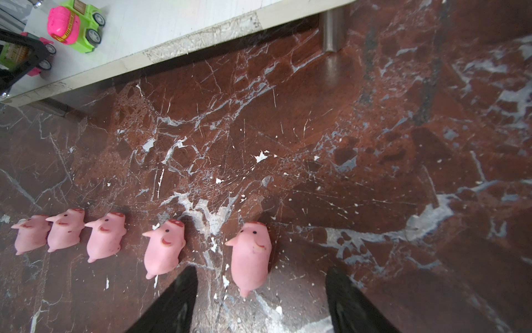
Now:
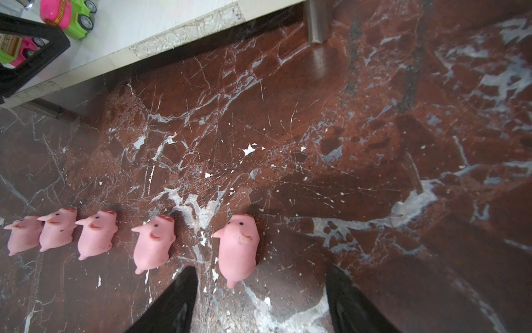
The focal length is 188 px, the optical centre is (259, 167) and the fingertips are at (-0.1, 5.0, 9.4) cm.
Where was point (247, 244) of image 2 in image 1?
[261, 254]
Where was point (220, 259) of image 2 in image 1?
[233, 267]
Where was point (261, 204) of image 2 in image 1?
[273, 212]
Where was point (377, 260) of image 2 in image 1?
[391, 274]
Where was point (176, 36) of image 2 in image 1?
[191, 42]
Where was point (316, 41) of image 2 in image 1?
[331, 49]
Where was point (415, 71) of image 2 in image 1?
[431, 84]
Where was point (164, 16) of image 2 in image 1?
[179, 22]
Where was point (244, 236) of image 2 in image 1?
[258, 245]
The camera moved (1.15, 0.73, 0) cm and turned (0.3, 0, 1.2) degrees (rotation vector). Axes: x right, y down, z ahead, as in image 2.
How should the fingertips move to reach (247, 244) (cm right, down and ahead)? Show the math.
Same point in image 1: (261, 254)
Lens distortion: small
With the camera's turn undone = (261, 254) rotated by (-0.3, 0, -1.2) degrees = (263, 255)
Parallax in x = 263 - 247 = 16 px
Pixels from centre = 263 - 259 = 4 px
Depth = (focal length * move right - pixels from centre * move ahead) / parallax = (188 * 1.15 - 4 * 0) / 16 = (216.2 - 0) / 16 = 216.2 / 16 = 13.5 cm
Right of the camera ≈ -0.8 cm
Down from the camera ≈ 5.2 cm
From the fingertips = (right, down, depth) - fingertips = (-0.8, 5.2, 13.5) - (-0.1, 5.0, 9.4) = (-0.7, 0.2, 4.1) cm
Would the fingertips close on that exact spot? no
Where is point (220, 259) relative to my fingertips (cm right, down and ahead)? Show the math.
Same point in image 1: (233, 267)
Lens distortion: small
With the camera's turn undone = (233, 267) rotated by (-0.3, 0, -1.2) degrees = (235, 269)
Parallax in x = 235 - 220 = 15 px
Pixels from centre = 235 - 259 = -24 px
Depth = (focal length * move right - pixels from centre * move ahead) / parallax = (188 * 1.15 - (-24) * 0) / 15 = (216.2 - 0) / 15 = 216.2 / 15 = 14.4 cm
Right of the camera ≈ -3.0 cm
Down from the camera ≈ 6.6 cm
From the fingertips = (right, down, depth) - fingertips = (-3.0, 6.6, 14.4) - (-0.1, 5.0, 9.4) = (-2.9, 1.6, 5.0) cm
Would the fingertips close on that exact spot? no
